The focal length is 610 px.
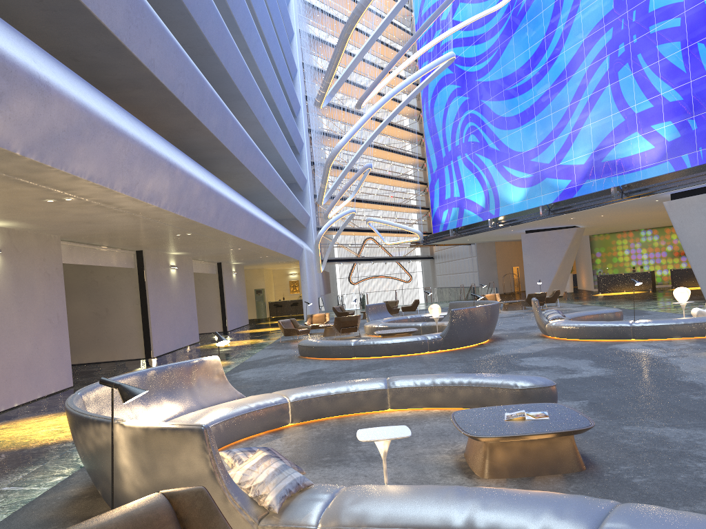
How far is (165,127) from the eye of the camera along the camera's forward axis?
17.5 meters

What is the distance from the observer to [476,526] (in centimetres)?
337

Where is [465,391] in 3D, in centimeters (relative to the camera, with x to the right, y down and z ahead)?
(144, 137, 785)

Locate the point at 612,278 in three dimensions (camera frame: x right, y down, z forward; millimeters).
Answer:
(15138, -393, 35635)

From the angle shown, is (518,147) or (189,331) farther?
(518,147)

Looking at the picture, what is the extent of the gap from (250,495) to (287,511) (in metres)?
0.25

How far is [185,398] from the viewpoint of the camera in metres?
7.44

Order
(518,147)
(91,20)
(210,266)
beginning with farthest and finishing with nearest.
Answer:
1. (518,147)
2. (210,266)
3. (91,20)

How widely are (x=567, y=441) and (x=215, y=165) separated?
66.1 ft

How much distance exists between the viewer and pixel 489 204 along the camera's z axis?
36749 mm

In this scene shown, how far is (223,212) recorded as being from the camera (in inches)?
608

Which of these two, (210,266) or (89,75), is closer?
(89,75)

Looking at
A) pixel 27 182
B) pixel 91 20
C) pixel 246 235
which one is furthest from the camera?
pixel 246 235

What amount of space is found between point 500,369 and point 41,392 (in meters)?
9.22

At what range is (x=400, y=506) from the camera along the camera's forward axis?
366 cm

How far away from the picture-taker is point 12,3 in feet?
32.2

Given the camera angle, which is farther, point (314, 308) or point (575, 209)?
point (314, 308)

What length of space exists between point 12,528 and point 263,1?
25.9m

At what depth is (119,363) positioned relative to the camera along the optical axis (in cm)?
1861

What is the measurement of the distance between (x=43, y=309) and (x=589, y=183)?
929 inches

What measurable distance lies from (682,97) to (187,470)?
2442 centimetres

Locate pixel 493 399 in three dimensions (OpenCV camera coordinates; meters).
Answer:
(1.76, 1.43, 7.61)

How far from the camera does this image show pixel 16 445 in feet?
27.1
